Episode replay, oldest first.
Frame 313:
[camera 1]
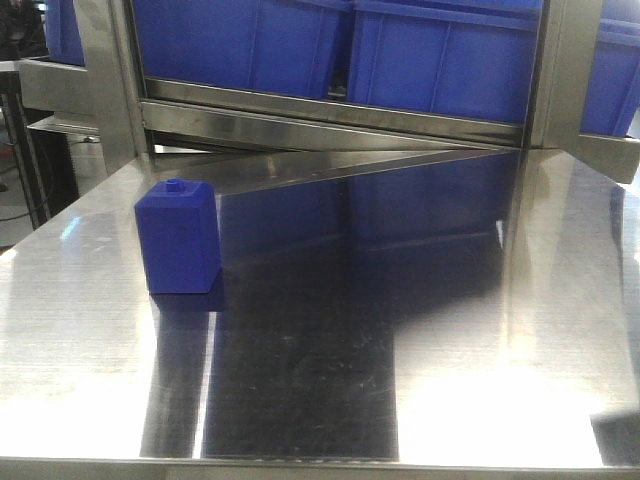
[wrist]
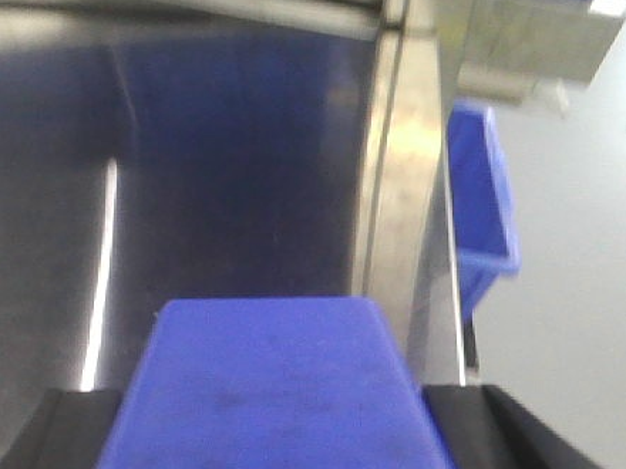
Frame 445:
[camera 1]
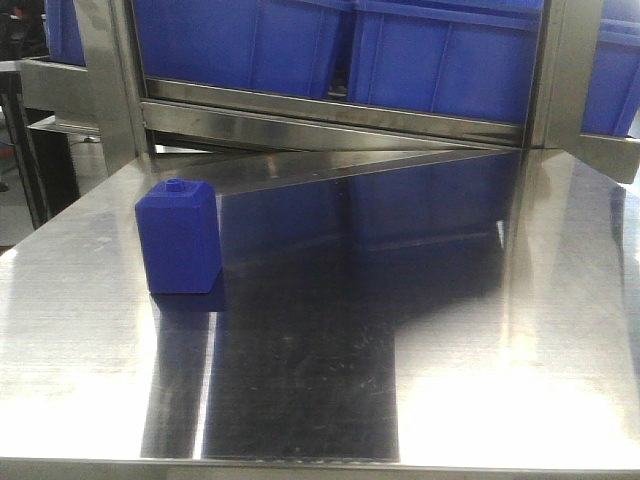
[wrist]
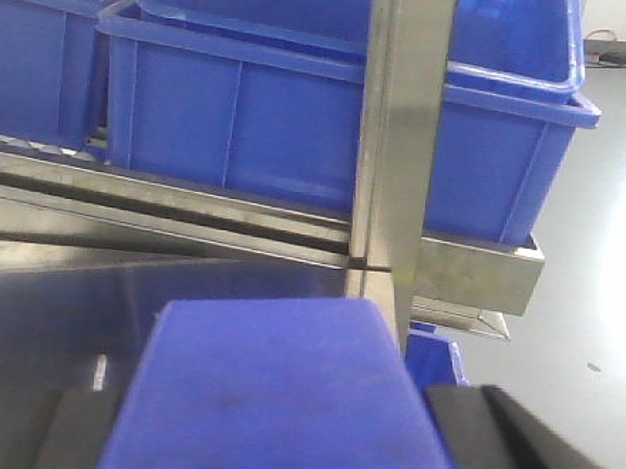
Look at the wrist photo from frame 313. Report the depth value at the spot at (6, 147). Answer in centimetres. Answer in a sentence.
I'd estimate 44 centimeters.
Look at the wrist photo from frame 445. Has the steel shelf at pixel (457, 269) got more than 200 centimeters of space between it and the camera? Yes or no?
no
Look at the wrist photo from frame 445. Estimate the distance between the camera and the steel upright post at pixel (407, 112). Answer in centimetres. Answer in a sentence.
Its depth is about 60 centimeters.
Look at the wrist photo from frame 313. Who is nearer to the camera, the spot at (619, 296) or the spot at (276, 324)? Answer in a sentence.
It's the spot at (276, 324).
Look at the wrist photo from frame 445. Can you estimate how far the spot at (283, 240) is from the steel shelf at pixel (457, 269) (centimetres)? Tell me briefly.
Around 17 centimeters, point to point.
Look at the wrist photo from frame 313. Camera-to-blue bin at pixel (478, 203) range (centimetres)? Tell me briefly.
Approximately 108 centimeters.
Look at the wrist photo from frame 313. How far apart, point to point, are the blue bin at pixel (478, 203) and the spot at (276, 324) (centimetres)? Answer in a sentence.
I get 100 centimeters.
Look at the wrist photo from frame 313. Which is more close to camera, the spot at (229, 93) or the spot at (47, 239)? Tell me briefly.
Looks like the spot at (47, 239).
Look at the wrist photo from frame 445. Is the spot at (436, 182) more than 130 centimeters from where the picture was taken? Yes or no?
no
